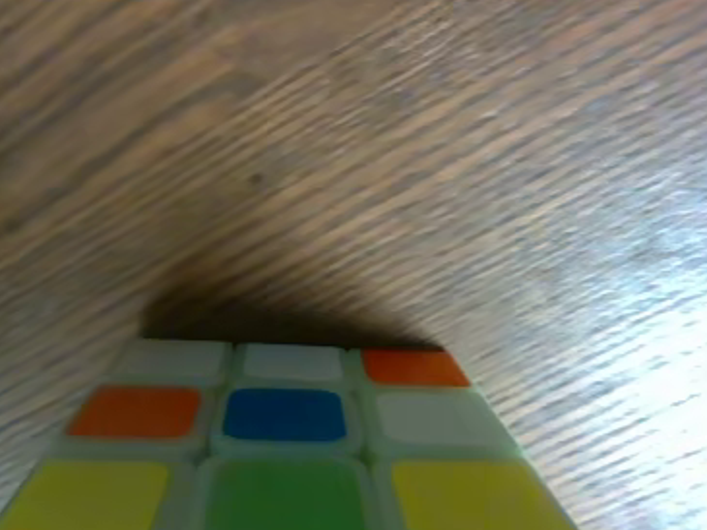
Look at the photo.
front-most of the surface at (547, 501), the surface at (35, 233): The surface at (547, 501)
